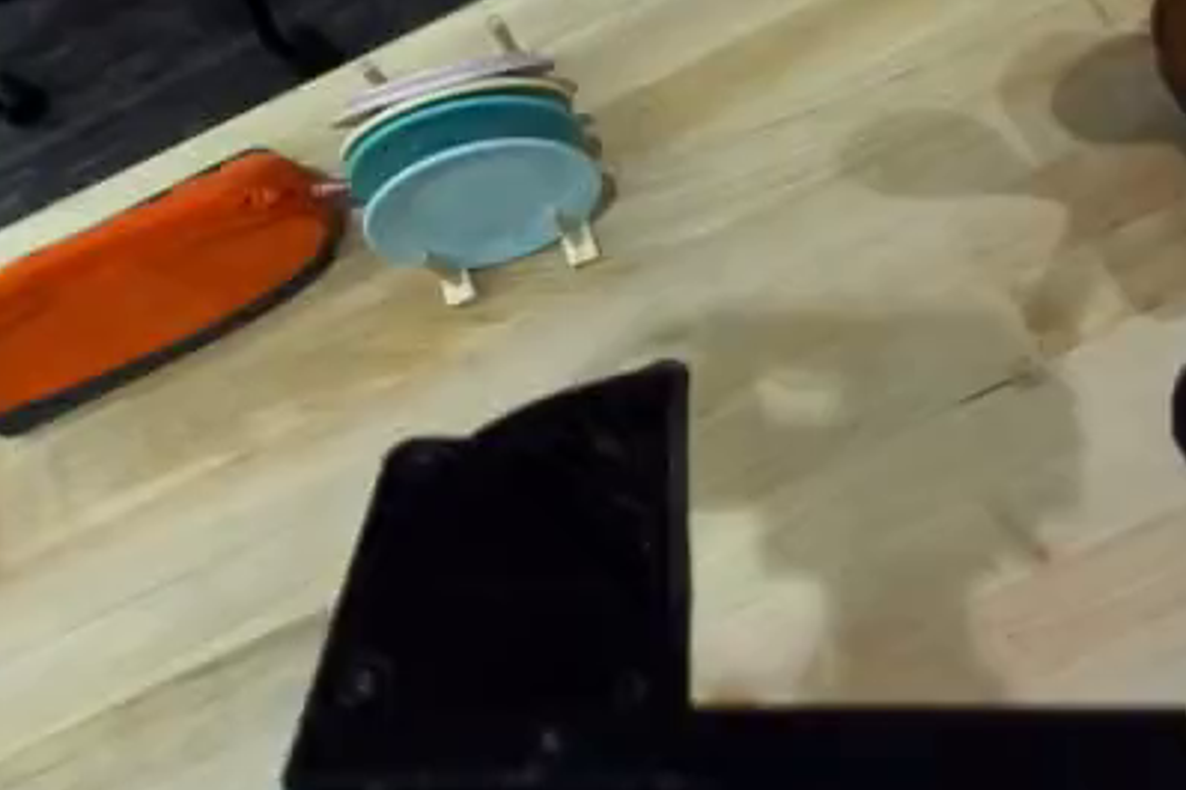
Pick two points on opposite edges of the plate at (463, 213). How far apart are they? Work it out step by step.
Real size ≈ 11.4 cm
Edges: (365, 234), (599, 175)
Size in pixels = √((599 − 365)² + (234 − 175)²) = 241 px
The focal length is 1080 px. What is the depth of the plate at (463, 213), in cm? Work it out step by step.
Distance = focal length × real size / size in pixels = 1080 × 11.4 / 241 = 51.1 cm
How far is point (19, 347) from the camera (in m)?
0.54
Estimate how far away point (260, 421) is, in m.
0.59
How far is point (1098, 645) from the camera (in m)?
0.53
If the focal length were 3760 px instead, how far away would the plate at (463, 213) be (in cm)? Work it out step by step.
Distance = focal length × real size / size in pixels = 3760 × 11.4 / 241 = 177.9 cm
